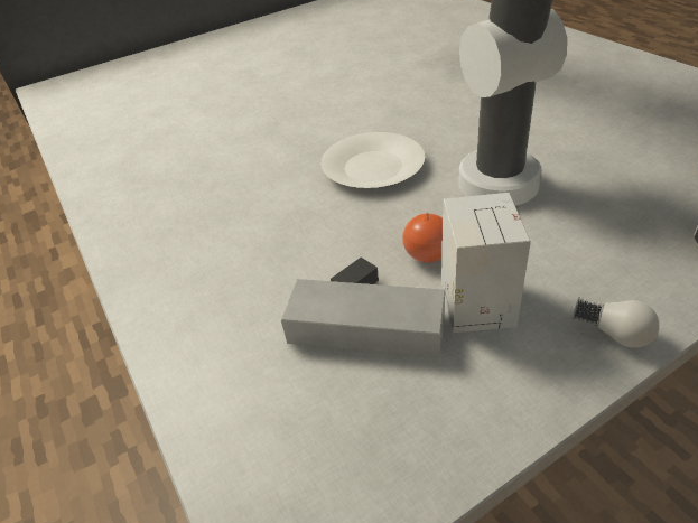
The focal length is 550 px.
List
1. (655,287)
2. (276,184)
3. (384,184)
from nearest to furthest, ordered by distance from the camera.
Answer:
(655,287) → (384,184) → (276,184)

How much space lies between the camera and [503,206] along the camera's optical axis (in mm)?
553

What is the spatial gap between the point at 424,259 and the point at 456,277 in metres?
0.123

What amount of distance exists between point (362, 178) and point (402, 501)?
487mm

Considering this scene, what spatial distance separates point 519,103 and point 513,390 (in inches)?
13.66

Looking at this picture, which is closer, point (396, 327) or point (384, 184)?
point (396, 327)

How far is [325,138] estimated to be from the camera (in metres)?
0.935

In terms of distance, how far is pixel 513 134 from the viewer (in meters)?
0.696

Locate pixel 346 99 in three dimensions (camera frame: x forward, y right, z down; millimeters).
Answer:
(1037, -4, -306)

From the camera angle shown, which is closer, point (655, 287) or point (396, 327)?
point (396, 327)

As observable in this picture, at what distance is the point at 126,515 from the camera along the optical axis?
113.9 cm

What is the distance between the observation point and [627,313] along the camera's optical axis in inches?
21.08

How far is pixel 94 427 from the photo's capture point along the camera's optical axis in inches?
51.43

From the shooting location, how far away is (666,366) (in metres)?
0.540

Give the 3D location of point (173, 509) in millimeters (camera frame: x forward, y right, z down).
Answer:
(1140, -363, 511)

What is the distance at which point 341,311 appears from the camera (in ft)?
1.902

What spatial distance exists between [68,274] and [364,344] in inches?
57.55

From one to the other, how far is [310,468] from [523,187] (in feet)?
1.479

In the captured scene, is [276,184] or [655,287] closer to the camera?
[655,287]

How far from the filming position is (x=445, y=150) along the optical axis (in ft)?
2.853

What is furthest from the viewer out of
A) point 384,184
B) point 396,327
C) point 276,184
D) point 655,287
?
point 276,184

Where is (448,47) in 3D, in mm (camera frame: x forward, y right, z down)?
(1172, 212, -455)

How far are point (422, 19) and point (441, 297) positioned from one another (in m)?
0.957
